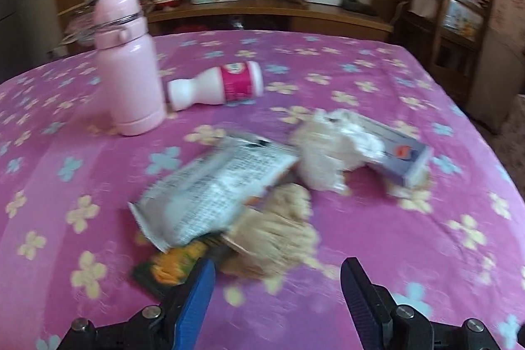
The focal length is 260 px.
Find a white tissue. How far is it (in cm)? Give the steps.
Location: (333, 144)
Opposite edges: (305, 122), (350, 170)
Span in the image = sqrt((350 - 305)**2 + (170 - 122)**2) = 66 px
Physical span ~ 5.8 cm
Distance from the camera = focal length * physical span / span in the image = 260 * 5.8 / 66 = 22.8 cm
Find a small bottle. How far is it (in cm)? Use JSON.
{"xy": [228, 83], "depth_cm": 27.0}
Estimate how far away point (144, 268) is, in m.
0.15
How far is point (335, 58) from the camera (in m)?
0.44
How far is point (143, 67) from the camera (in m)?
0.21
